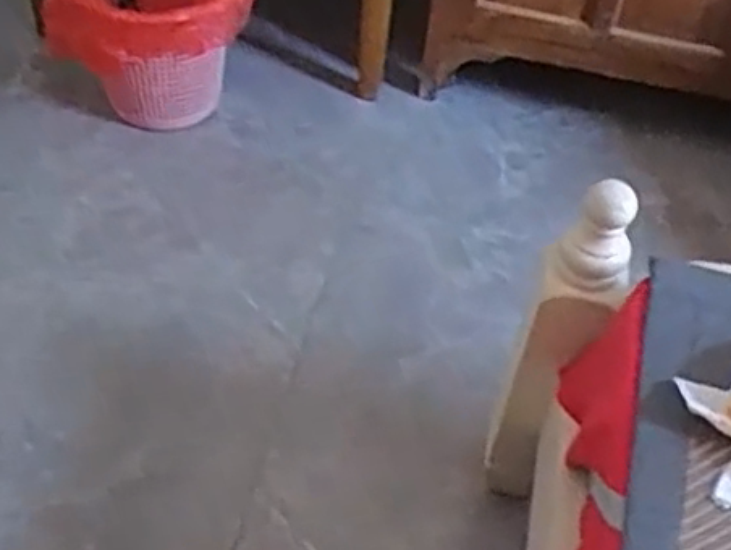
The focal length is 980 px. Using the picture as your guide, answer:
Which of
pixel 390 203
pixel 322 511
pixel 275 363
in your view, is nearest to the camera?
pixel 322 511

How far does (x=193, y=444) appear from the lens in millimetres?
1214

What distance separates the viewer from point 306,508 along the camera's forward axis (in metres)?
1.159

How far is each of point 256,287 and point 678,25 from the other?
0.765 metres

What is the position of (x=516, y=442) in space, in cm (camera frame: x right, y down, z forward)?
(17.2, 19.0, 111.9)

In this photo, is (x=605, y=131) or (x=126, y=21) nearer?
(x=126, y=21)

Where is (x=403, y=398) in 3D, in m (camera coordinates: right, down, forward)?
(0.049, 0.159, 1.269)

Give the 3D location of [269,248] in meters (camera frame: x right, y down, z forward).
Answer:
(-0.140, -0.039, 1.432)

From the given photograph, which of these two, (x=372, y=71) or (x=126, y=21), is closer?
(x=126, y=21)

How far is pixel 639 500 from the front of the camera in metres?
0.674

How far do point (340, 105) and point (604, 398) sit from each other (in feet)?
3.214

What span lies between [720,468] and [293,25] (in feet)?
4.895

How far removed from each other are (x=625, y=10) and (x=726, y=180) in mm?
326

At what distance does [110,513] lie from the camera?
1147 millimetres

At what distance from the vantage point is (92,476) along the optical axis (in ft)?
3.862

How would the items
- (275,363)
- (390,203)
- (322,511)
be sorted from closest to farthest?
1. (322,511)
2. (275,363)
3. (390,203)

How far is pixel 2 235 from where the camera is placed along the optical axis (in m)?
1.394

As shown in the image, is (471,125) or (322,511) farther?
(471,125)

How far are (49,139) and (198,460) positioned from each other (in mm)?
627

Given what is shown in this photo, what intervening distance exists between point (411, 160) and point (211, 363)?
1.624ft

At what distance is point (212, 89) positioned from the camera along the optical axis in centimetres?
153.9

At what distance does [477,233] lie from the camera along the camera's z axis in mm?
1503

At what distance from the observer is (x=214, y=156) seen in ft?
5.252
